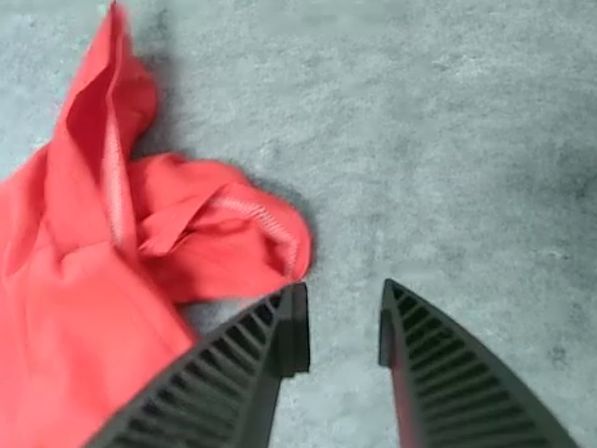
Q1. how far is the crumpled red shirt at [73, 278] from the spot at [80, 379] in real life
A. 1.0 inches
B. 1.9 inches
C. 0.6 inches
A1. B

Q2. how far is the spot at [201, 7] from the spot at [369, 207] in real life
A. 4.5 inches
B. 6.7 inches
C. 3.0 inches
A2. B

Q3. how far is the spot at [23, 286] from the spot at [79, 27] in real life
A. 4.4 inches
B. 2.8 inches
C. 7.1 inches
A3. C

